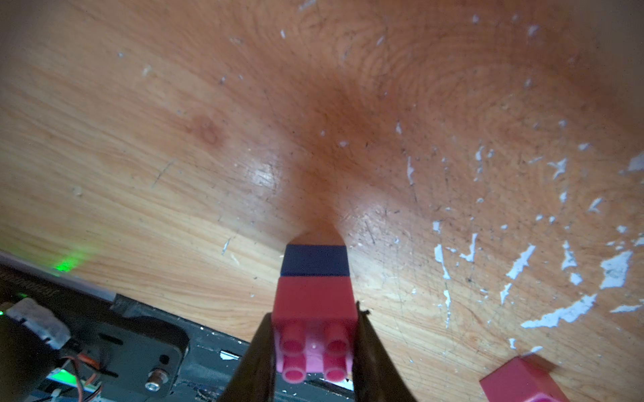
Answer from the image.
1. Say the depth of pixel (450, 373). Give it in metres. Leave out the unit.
0.154
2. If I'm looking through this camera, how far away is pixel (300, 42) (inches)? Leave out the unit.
3.2
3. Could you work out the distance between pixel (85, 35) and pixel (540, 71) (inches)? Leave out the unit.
6.7
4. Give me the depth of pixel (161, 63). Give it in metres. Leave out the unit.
0.087
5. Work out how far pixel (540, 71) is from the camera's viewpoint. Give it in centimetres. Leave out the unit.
8.2
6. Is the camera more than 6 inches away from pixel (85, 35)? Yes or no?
no
